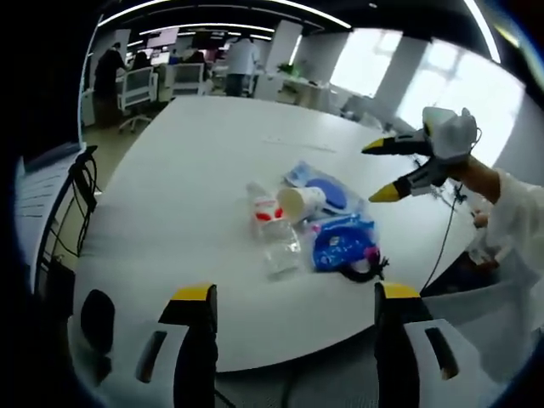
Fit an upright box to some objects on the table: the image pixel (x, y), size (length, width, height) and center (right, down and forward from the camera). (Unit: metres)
clear plastic bottle: [282, 246], [0.180, 0.051, 0.055], [-0.009, 0.026, 0.308] m
blue plastic package: [339, 241], [0.118, 0.094, 0.056], [0.130, 0.069, 0.307] m

